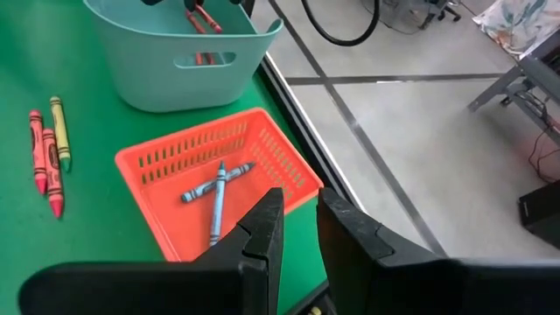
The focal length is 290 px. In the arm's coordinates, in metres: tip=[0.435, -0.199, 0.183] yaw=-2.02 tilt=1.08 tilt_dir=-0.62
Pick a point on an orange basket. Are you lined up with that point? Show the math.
Orange basket: pixel (168, 164)
Spot straight below the gripper: (226, 305)
Gap right in the picture ≈ -0.075 m
Gap up in the picture ≈ 0.110 m
Picture right, in the arm's axes = (cos(yaw), sin(yaw)) = (cos(-2.02), sin(-2.02)) = (-0.434, -0.901)
Picture up, in the arm's axes = (-sin(yaw), cos(yaw)) = (0.901, -0.434)
Move = gap right × picture right + gap up × picture up = -0.075 × (-0.434, -0.901) + 0.110 × (0.901, -0.434) = (0.132, 0.020) m
New position = tip + move = (0.435, -0.199) + (0.132, 0.020) = (0.567, -0.179) m
Distance to move = √(0.132² + 0.020²) = 0.134 m
Lined up (within 0.02 m)? 0.134 ≥ 0.02, so no
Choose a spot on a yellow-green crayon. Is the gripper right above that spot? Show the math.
Yellow-green crayon: pixel (63, 145)
Spot straight below the gripper: (226, 305)
Gap right in the picture ≈ -0.173 m
Gap up in the picture ≈ 0.119 m
Picture right, in the arm's axes = (cos(yaw), sin(yaw)) = (cos(-2.02), sin(-2.02)) = (-0.434, -0.901)
Picture up, in the arm's axes = (-sin(yaw), cos(yaw)) = (0.901, -0.434)
Move = gap right × picture right + gap up × picture up = -0.173 × (-0.434, -0.901) + 0.119 × (0.901, -0.434) = (0.182, 0.104) m
New position = tip + move = (0.435, -0.199) + (0.182, 0.104) = (0.617, -0.095) m
Distance to move = √(0.182² + 0.104²) = 0.210 m
Lined up (within 0.02 m)? 0.210 ≥ 0.02, so no
